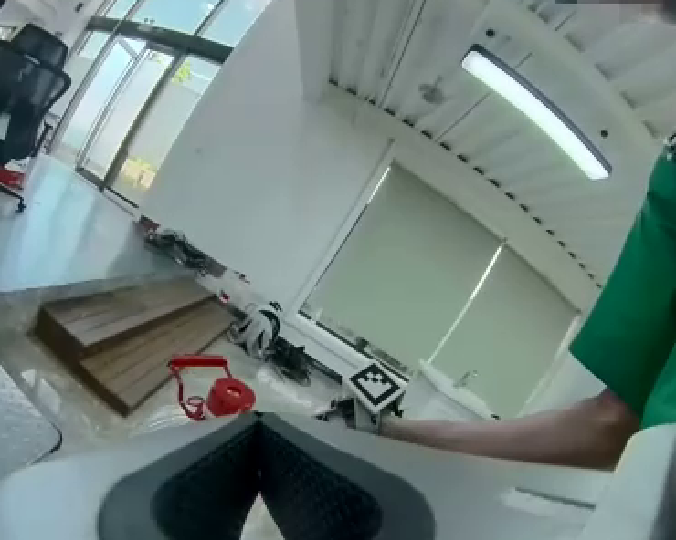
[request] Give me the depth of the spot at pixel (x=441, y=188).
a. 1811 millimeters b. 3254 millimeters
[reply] b. 3254 millimeters
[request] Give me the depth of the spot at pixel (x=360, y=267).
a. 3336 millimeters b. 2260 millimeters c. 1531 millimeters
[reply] a. 3336 millimeters
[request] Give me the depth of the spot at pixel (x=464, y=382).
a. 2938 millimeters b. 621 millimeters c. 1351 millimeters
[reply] a. 2938 millimeters
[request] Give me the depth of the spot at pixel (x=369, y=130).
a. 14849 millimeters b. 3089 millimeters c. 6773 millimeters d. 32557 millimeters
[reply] b. 3089 millimeters
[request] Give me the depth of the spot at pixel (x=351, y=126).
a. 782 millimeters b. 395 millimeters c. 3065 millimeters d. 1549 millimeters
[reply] c. 3065 millimeters
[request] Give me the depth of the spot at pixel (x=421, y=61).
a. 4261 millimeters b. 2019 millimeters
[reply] b. 2019 millimeters
